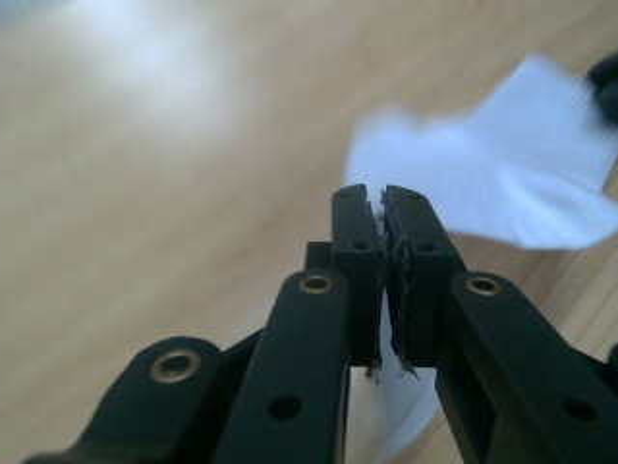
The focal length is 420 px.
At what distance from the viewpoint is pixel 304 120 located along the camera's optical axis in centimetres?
24.6

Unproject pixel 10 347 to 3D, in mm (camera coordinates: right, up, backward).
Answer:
(-133, -52, -201)

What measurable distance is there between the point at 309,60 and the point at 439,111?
9.1cm

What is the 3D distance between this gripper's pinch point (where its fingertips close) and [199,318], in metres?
0.116

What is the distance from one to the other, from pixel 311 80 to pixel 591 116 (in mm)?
162

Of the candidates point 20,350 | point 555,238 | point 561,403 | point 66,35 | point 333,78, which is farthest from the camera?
point 66,35

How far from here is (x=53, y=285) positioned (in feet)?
0.700

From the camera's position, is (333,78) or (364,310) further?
(333,78)

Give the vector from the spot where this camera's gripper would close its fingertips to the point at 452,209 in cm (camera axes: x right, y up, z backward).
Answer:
(5.0, 1.3, -8.8)

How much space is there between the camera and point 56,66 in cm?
29.5

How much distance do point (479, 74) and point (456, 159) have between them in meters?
0.074

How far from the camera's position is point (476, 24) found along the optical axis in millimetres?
271

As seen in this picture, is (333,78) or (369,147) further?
(333,78)

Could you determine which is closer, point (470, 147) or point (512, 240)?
point (512, 240)

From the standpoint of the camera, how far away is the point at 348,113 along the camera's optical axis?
0.245 meters

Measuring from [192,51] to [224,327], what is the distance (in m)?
0.194

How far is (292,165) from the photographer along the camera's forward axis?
0.758 ft

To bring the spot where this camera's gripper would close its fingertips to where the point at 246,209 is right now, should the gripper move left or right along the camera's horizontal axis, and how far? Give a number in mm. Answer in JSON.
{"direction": "left", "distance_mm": 52}

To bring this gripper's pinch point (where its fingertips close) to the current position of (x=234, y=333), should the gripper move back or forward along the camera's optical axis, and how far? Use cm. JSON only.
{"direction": "forward", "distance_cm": 7.9}

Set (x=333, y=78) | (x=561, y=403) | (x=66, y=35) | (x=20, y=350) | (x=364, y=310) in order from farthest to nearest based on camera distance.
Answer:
(x=66, y=35), (x=333, y=78), (x=20, y=350), (x=364, y=310), (x=561, y=403)

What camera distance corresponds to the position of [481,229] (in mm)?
192

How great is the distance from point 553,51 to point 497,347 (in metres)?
0.265

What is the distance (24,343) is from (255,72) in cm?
19.2

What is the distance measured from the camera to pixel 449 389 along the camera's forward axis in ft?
0.257

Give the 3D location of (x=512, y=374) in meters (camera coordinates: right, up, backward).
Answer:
(0.028, -0.019, -0.054)

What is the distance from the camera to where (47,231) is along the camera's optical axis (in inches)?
9.04

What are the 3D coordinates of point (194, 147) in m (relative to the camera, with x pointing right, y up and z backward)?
(-0.065, 0.048, -0.246)
